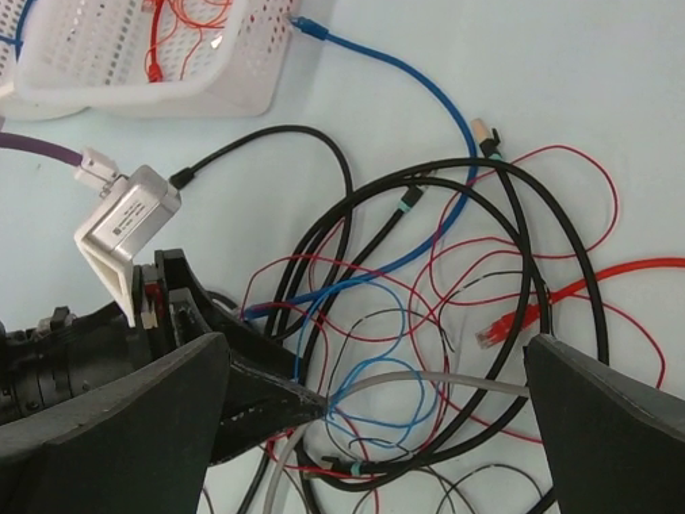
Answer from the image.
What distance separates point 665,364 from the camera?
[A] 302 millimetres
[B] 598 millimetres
[A] 302 millimetres
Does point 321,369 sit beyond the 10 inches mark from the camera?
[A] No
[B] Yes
[B] Yes
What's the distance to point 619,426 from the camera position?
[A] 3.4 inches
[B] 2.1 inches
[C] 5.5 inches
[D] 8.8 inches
[A] 3.4 inches
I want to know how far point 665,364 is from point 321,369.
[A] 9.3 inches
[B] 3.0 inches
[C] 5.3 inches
[A] 9.3 inches
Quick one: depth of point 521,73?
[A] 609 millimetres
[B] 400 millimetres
[B] 400 millimetres
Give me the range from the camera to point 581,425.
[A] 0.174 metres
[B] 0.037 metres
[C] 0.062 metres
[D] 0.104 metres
[D] 0.104 metres
